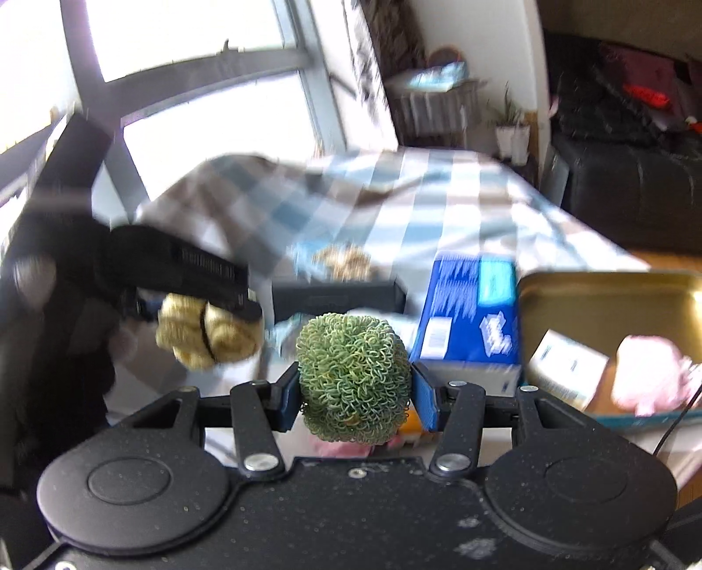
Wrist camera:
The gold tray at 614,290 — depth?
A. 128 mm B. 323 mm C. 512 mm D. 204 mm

B.

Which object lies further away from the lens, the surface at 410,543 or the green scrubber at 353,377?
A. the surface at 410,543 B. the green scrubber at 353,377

B.

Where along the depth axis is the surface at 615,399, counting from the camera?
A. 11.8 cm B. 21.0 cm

B.

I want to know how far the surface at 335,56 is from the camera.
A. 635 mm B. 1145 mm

B.

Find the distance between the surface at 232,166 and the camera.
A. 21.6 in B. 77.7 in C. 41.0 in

A.

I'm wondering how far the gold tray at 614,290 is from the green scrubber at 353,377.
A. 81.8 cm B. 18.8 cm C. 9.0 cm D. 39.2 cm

D.

